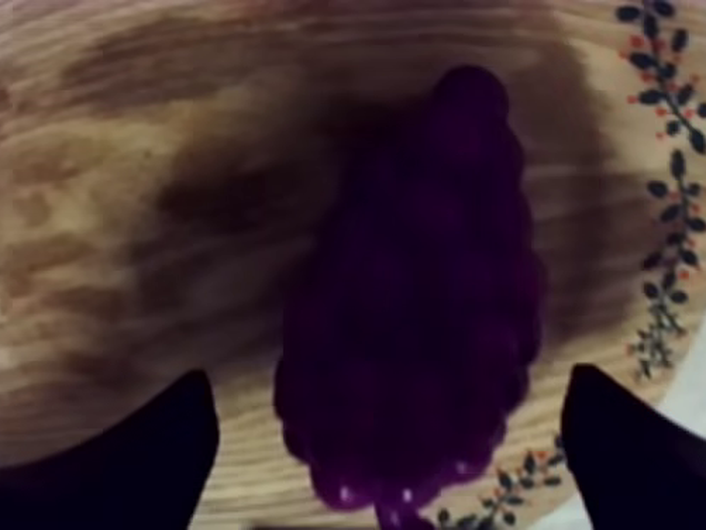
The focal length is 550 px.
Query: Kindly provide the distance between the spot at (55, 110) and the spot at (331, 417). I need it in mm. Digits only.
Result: 110
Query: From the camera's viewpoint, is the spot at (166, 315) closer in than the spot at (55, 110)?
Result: no
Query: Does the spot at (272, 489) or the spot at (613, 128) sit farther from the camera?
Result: spot at (272, 489)
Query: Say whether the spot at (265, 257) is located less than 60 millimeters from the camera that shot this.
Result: no
